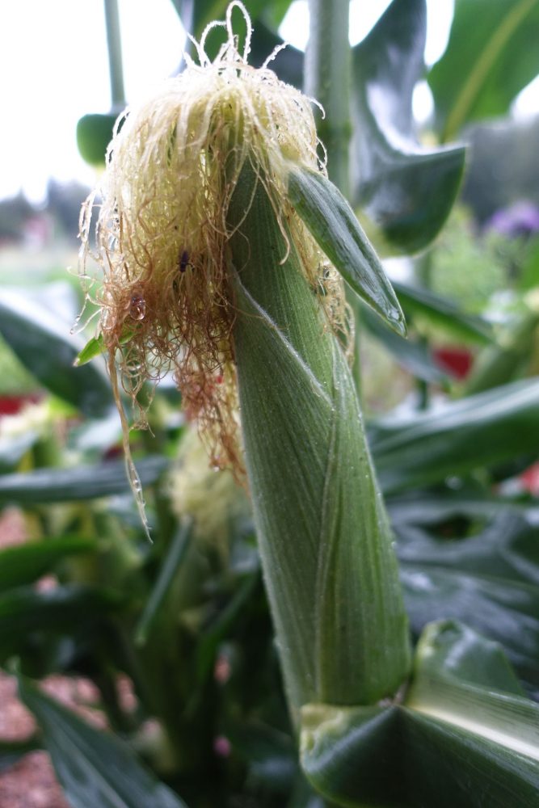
1. Ignore everything else; how wide is the green husk at (x=312, y=473)?
(a) 2.1 centimeters
(b) 4.5 centimeters
(b)
2. What is the true length of the green husk at (x=312, y=473), not its size in pixels?
(a) 5.3 centimeters
(b) 20.5 centimeters
(c) 2.7 centimeters
(d) 10.4 centimeters
(b)
3. Width of the curved leaf at (x=343, y=241) please.
1.4 centimeters
